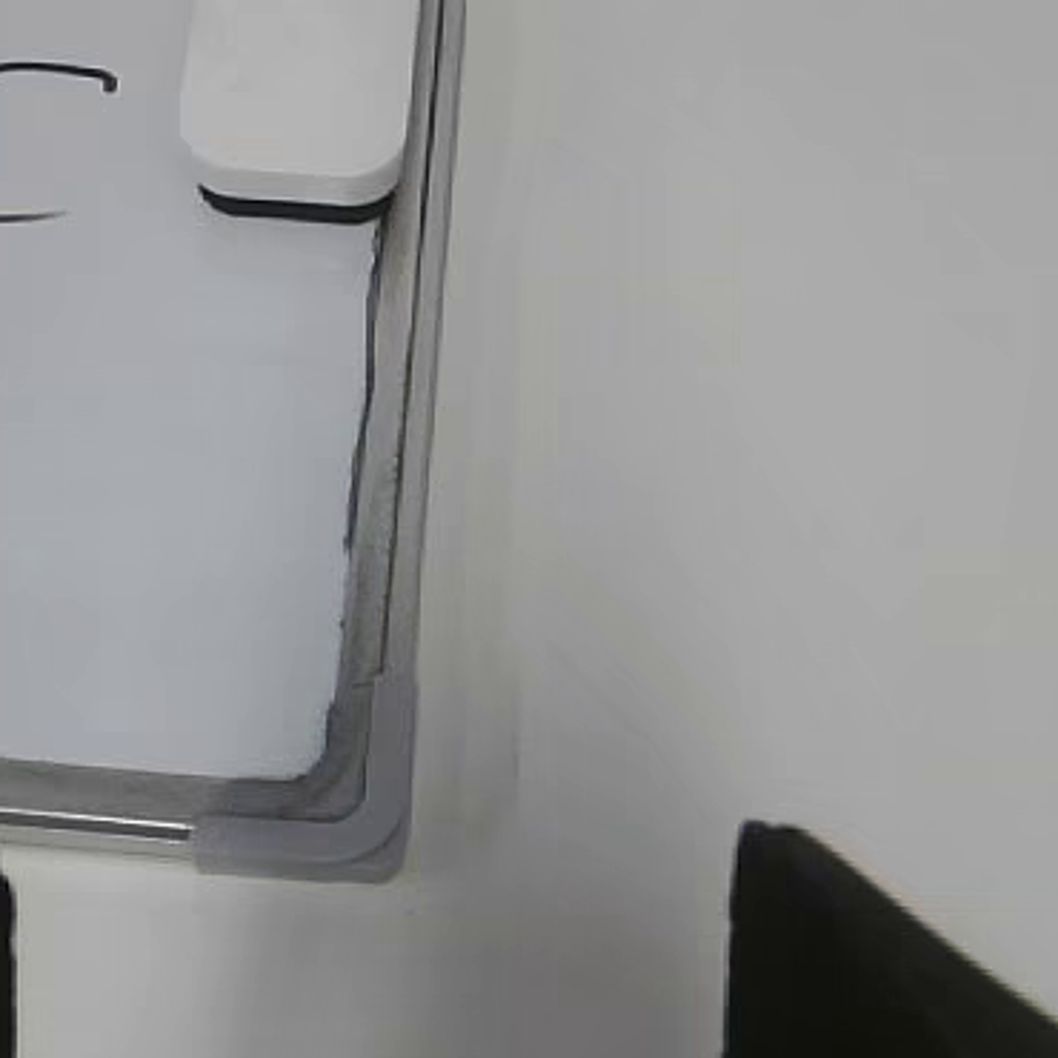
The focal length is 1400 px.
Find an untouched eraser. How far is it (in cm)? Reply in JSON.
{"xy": [295, 115], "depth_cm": 38.1}
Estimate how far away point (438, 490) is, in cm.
36.2
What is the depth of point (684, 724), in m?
0.336
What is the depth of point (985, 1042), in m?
0.086
